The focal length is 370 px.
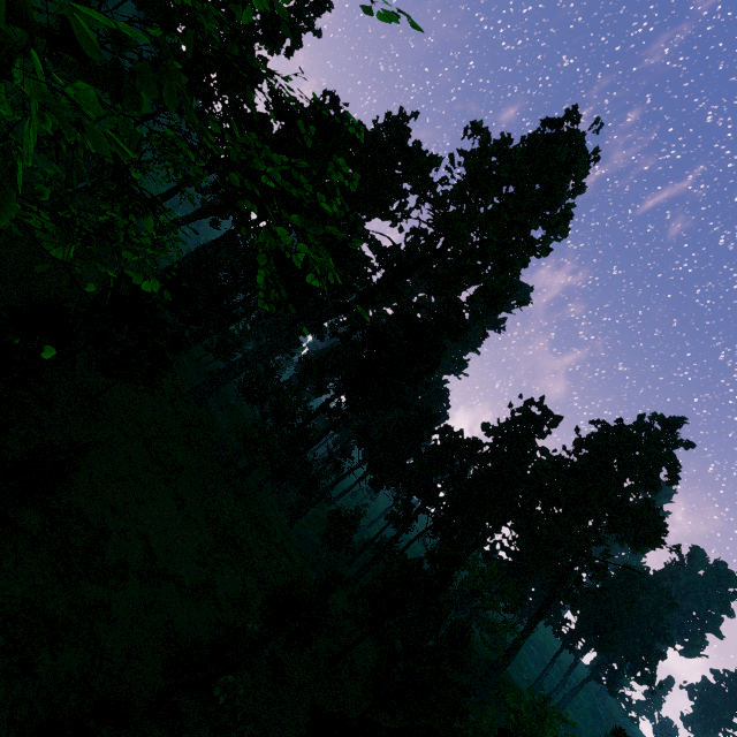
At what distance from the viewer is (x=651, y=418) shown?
62.0m

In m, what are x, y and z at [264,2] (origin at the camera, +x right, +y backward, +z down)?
(-0.82, -2.89, -2.87)

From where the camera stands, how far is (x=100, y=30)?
70.1m

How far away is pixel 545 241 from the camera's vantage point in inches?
1588

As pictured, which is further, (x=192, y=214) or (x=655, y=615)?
(x=655, y=615)

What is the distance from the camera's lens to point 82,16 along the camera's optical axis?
2760mm

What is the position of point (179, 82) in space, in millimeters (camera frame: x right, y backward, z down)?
(-1445, -2811, -2183)

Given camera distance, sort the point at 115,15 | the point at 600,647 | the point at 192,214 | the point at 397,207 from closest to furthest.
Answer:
the point at 397,207 < the point at 192,214 < the point at 600,647 < the point at 115,15

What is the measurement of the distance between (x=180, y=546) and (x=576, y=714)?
4054 inches

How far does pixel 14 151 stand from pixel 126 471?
1475 centimetres

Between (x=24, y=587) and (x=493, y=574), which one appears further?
(x=493, y=574)

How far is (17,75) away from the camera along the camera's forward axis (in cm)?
339

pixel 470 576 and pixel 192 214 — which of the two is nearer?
pixel 192 214

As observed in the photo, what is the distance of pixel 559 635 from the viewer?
68.7m

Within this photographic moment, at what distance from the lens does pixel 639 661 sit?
7188 centimetres

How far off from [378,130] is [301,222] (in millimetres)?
44276

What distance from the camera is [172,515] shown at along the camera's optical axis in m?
20.3

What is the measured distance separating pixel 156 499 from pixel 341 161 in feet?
65.1

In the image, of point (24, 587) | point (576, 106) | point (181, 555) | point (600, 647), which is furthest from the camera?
point (600, 647)

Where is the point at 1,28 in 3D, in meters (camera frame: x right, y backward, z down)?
(-2.14, -2.15, -1.98)

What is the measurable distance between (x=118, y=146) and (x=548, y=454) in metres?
68.1

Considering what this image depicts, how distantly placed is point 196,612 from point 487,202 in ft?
131

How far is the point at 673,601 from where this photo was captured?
76.0 metres
